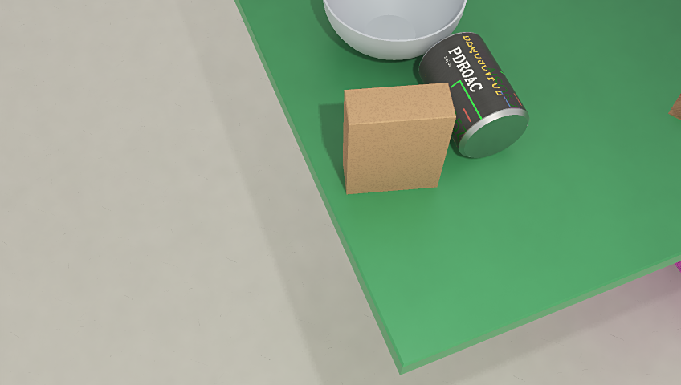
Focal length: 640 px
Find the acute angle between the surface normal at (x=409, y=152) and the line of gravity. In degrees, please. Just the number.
90

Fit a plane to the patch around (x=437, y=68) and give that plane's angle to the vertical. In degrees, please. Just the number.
36

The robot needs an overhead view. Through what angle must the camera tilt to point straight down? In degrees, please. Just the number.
30

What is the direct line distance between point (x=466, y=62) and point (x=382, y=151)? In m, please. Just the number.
0.13

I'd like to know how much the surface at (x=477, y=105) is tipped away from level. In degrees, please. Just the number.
28

